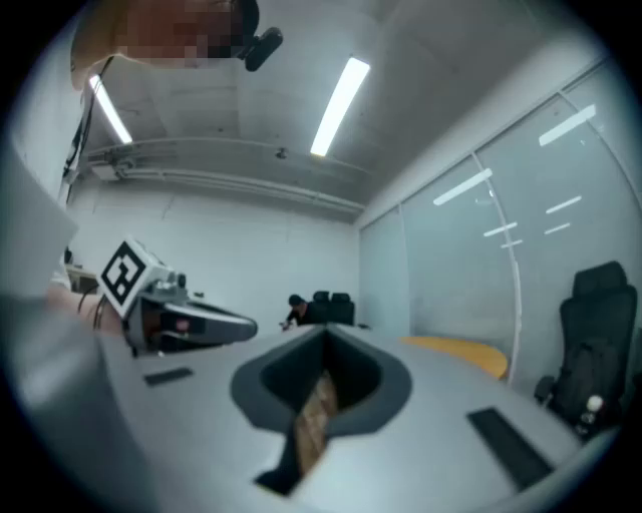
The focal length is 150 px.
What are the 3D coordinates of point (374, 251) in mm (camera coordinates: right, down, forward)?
(843, -13, 2453)

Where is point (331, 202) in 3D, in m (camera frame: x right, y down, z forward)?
(0.137, -0.943, 2.764)

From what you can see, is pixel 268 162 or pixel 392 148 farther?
pixel 268 162

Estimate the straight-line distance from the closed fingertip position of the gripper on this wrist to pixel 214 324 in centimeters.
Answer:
11.2

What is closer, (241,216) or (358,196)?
(241,216)

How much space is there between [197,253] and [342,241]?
2.797m

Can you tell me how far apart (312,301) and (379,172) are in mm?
2608

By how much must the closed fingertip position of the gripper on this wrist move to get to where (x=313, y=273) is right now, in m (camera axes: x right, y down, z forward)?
(-0.191, 0.322, 2.653)

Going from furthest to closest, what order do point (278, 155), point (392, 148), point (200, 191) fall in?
point (200, 191) > point (392, 148) > point (278, 155)

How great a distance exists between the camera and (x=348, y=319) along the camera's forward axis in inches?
97.86

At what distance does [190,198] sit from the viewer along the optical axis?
2390 millimetres

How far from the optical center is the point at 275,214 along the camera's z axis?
9.353 feet

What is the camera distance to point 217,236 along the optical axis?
2413 millimetres

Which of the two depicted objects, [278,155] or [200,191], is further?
[200,191]

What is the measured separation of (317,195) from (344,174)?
842 mm

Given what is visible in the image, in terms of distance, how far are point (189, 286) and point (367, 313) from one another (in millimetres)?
3090

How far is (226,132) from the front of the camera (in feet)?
6.595

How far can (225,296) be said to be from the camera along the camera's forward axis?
221.9cm

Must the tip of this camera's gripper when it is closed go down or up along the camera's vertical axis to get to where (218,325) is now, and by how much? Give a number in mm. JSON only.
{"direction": "down", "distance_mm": 23}

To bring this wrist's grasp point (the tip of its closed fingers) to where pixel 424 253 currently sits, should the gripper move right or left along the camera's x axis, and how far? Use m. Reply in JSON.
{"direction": "right", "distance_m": 1.132}

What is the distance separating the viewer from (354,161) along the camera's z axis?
8.792ft

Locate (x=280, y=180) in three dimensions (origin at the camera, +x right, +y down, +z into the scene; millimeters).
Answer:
(-874, -1437, 2784)

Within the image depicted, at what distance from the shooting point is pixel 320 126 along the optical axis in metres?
1.453

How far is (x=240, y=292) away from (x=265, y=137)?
2.731 metres

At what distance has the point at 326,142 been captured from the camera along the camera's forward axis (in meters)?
1.649

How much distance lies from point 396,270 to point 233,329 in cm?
207.7

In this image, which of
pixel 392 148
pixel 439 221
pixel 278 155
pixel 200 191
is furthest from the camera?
pixel 200 191
